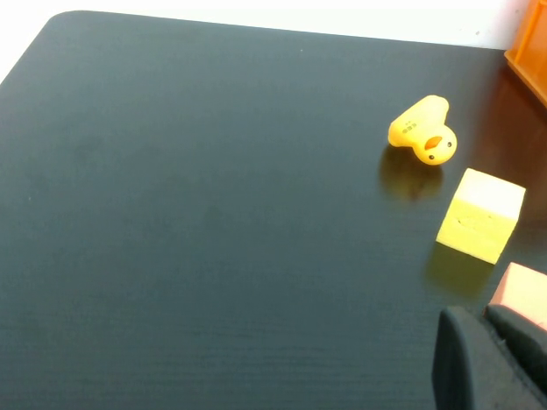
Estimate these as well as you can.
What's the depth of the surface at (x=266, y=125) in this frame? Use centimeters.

Roughly 42.9 centimeters from the viewpoint.

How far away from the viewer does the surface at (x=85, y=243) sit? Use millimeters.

Estimated at 306 millimeters.

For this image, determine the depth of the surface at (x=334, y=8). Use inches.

I'd estimate 22.8 inches.

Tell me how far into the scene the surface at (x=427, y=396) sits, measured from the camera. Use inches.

It's about 9.9 inches away.

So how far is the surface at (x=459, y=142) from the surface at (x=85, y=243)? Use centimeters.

Estimated: 30.3 centimeters.

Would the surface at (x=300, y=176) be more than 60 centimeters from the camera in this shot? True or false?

false

